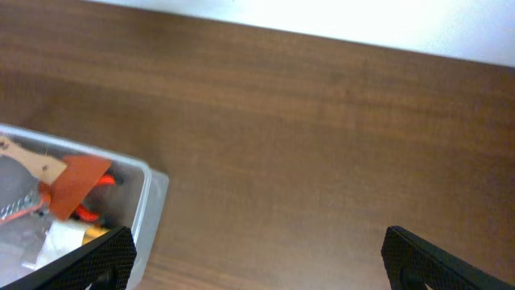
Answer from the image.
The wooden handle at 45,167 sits forty-two centimetres from the gripper's fingertips.
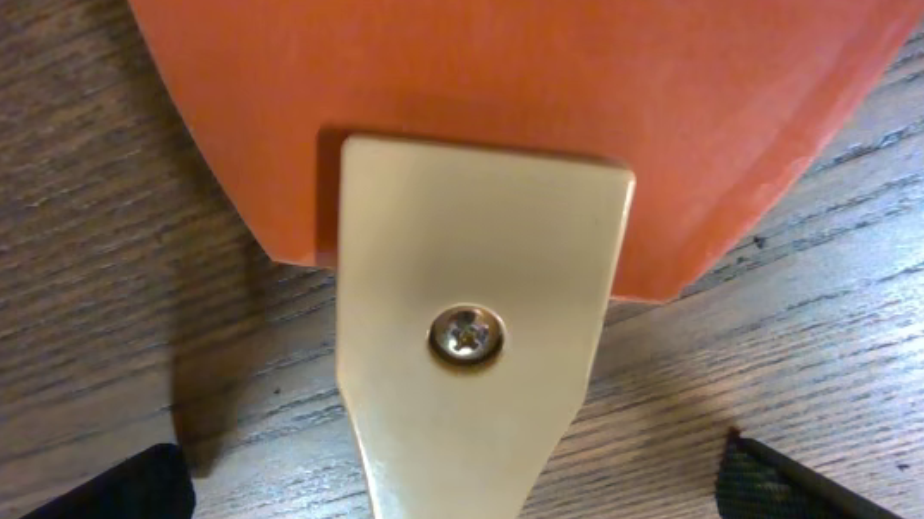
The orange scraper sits six centimetres from the gripper's fingertips.
